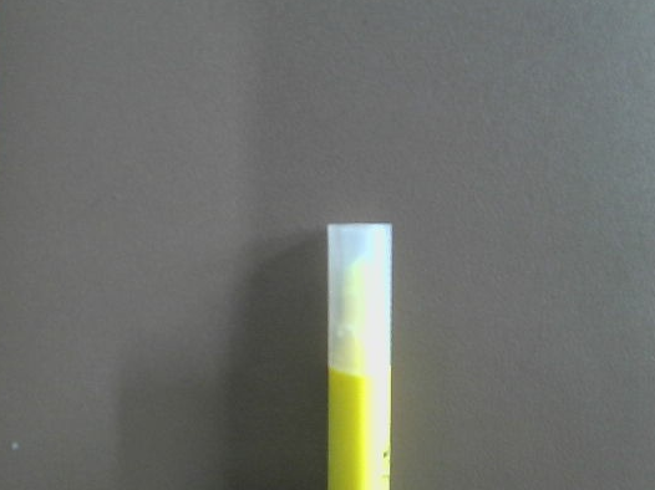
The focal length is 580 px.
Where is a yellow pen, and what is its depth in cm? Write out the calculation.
Location: (359, 246)
Edge pixels: (329, 396), (389, 396)
Span in pixels = 389 - 329 = 60 px
True span ≈ 1.3 cm
Depth = focal length * true span / span in pixels = 580 * 1.3 / 60 = 12.6 cm
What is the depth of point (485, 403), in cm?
15.2
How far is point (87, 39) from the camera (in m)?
0.14
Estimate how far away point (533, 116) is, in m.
0.15
